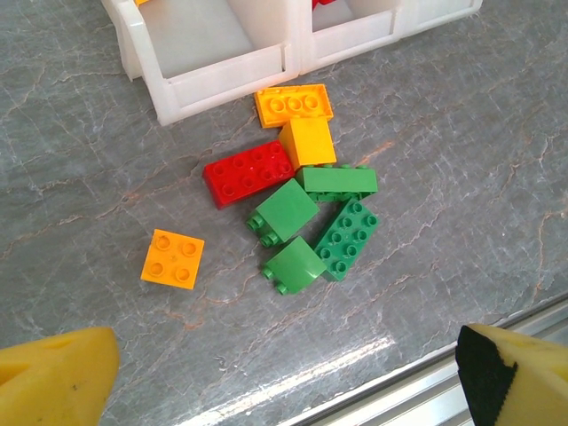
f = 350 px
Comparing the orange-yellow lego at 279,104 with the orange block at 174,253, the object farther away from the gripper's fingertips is the orange-yellow lego.
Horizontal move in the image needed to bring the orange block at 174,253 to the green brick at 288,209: right.
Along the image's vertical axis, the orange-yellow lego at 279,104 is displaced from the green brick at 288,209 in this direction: up.
